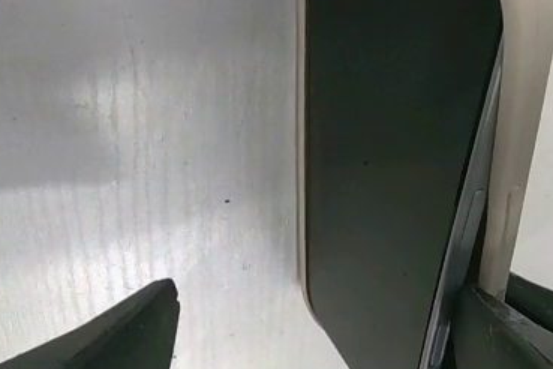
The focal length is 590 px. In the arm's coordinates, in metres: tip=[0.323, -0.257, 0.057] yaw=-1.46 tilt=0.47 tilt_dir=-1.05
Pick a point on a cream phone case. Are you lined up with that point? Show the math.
Cream phone case: at (532, 36)
Spot straight below the gripper: (252, 200)
Offset right in the picture ≈ 0.032 m
Offset up in the picture ≈ 0.070 m
Picture right, in the arm's axes = (cos(yaw), sin(yaw)) = (cos(-1.46), sin(-1.46)) = (0.111, -0.994)
Picture up, in the arm's axes = (-sin(yaw), cos(yaw)) = (0.994, 0.111)
Move = offset right × picture right + offset up × picture up = 0.032 × (0.111, -0.994) + 0.070 × (0.994, 0.111) = (0.073, -0.024) m
New position = tip + move = (0.323, -0.257) + (0.073, -0.024) = (0.396, -0.281) m
Distance to move = √(0.073² + (-0.024)²) = 0.077 m
Lined up (within 0.02 m)? 0.077 ≥ 0.02, so no
